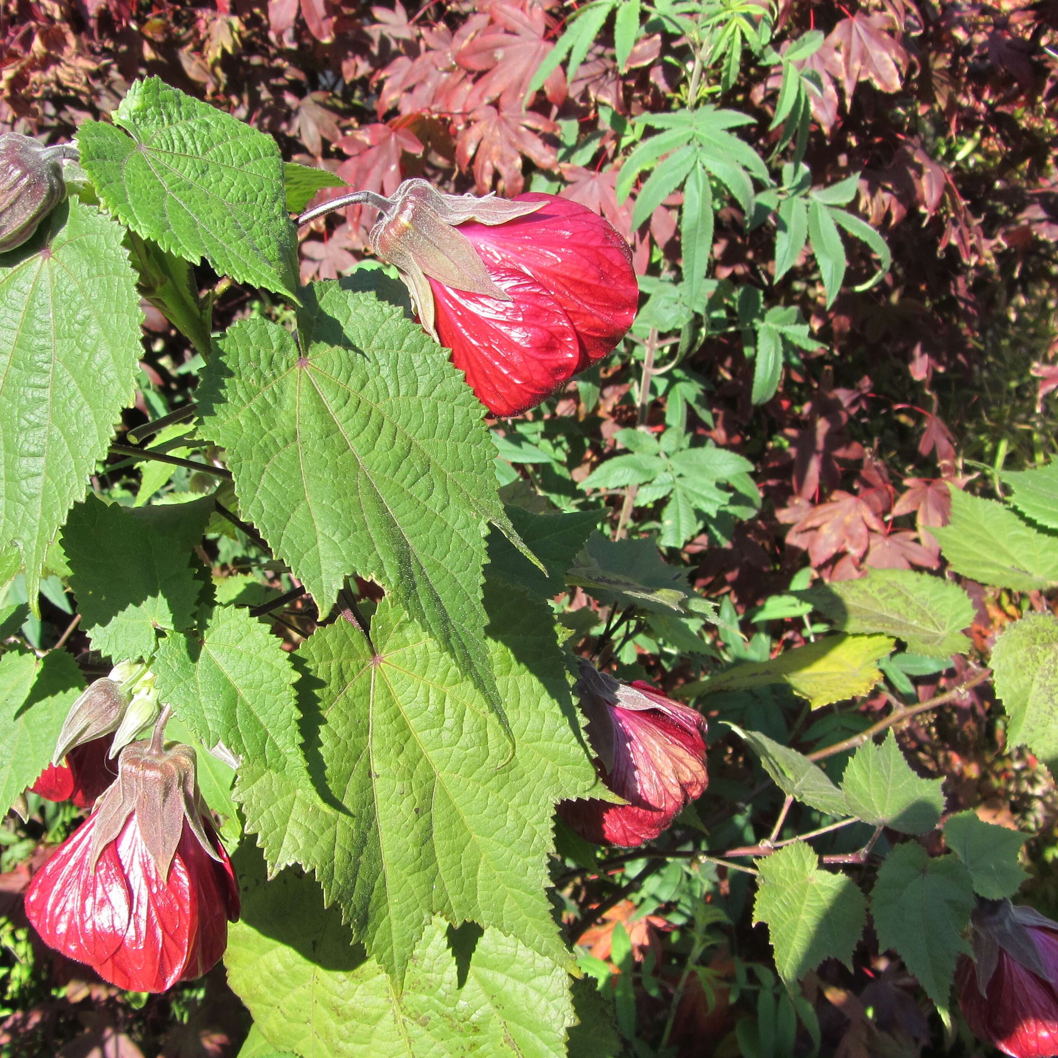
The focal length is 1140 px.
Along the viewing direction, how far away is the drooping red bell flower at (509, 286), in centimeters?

~21.8 cm

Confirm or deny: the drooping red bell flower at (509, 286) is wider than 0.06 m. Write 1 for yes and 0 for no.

0

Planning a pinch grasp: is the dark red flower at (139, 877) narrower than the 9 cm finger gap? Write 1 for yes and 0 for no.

1

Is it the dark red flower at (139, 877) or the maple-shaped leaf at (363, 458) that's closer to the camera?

The maple-shaped leaf

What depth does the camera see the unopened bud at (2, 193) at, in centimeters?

~19.3 cm

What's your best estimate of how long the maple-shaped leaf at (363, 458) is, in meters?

~0.081 m

